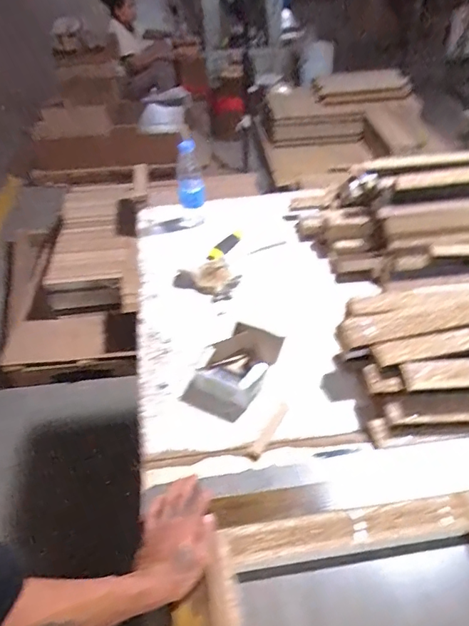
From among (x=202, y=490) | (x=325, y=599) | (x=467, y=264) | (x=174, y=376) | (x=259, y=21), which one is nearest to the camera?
(x=325, y=599)

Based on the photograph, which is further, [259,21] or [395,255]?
[259,21]

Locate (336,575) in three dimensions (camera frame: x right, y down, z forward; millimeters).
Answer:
(128, 330, 619)

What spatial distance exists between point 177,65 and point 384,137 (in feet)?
3.56

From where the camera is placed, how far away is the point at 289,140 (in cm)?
247.0

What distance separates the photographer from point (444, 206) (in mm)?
1032

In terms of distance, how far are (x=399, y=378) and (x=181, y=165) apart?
2.363ft

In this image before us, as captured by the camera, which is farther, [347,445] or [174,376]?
[174,376]

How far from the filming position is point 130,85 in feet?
7.78

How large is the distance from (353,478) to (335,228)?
0.58 meters

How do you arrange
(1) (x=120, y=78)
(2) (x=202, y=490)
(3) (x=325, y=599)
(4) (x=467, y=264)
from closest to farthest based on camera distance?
(3) (x=325, y=599), (2) (x=202, y=490), (4) (x=467, y=264), (1) (x=120, y=78)

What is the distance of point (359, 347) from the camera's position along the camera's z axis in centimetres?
81.4

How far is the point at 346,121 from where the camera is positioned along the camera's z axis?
2462mm

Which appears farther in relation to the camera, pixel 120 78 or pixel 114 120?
pixel 114 120

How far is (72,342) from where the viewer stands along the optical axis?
1814 mm

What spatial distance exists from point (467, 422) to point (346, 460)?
7.95 inches

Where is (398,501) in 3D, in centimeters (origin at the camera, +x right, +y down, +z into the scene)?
(22.3, 25.6, 66.9)

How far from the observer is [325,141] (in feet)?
8.02

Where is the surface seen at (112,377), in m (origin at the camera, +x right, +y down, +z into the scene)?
(-0.451, 0.238, 1.820)

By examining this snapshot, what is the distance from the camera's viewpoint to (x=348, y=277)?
1.06 meters

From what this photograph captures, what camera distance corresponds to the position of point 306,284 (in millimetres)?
1045

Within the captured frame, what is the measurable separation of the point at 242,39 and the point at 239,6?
15.9cm

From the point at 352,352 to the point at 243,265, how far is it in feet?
1.13
